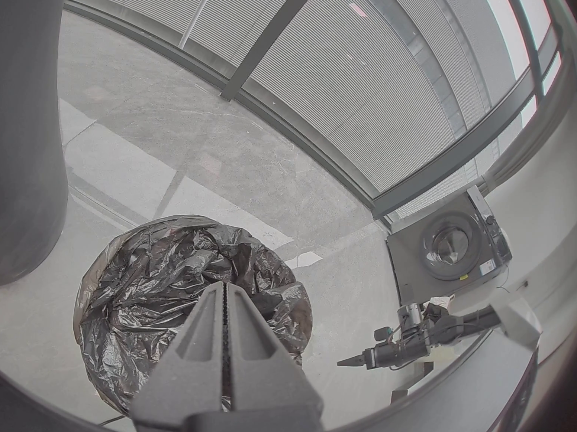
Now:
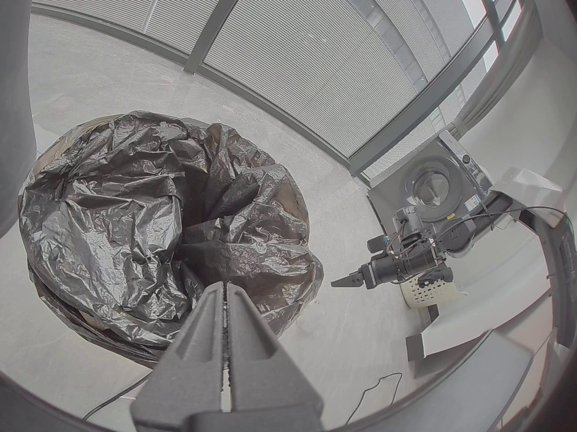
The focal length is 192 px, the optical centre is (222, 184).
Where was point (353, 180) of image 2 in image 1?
[374, 223]
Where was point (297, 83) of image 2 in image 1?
[333, 120]
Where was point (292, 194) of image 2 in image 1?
[303, 308]
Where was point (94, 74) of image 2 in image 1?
[131, 97]
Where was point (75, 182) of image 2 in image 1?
[120, 312]
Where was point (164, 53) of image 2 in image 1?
[203, 75]
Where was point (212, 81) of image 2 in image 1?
[248, 109]
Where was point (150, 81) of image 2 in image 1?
[186, 108]
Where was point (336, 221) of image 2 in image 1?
[348, 271]
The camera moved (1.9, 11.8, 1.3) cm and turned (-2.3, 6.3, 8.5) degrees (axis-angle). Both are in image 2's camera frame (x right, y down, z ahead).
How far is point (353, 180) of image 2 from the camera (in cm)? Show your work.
Match in image 1: (374, 223)
Lens distortion: too large to triangulate
Depth ≈ 137.8 cm
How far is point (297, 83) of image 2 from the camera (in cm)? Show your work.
Match in image 1: (333, 120)
Lens distortion: too large to triangulate
Depth ≈ 109.5 cm
